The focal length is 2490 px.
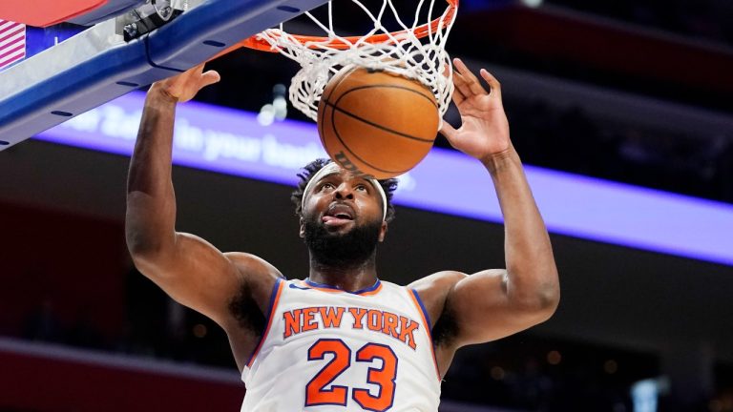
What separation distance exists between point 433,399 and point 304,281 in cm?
66

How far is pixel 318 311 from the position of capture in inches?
300

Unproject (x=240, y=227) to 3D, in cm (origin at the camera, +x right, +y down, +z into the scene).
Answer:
(-132, 23, 2611)

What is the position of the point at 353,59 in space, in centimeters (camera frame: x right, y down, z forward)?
(-4, -41, 696)

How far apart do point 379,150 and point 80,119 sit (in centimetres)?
1388

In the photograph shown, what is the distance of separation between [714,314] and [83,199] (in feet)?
29.6

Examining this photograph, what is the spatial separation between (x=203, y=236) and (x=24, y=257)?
2.52 m

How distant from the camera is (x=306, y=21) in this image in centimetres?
2424

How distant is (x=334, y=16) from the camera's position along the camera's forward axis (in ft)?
84.6

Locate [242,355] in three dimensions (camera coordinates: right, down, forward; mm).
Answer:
(-383, 463, 7723)

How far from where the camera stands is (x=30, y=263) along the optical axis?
24.7m

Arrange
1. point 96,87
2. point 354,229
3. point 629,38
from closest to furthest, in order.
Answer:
point 96,87 → point 354,229 → point 629,38

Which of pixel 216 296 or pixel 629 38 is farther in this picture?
pixel 629 38

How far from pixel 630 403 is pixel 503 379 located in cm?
136

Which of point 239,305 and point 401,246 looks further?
point 401,246

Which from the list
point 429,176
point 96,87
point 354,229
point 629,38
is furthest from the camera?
point 629,38

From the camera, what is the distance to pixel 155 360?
20.9 m

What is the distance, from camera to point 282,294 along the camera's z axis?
778 centimetres

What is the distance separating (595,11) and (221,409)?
36.6 ft

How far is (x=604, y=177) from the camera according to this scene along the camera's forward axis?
961 inches

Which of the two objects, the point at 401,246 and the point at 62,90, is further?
the point at 401,246

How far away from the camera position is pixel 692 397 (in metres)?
28.1

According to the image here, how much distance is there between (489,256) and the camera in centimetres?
2699
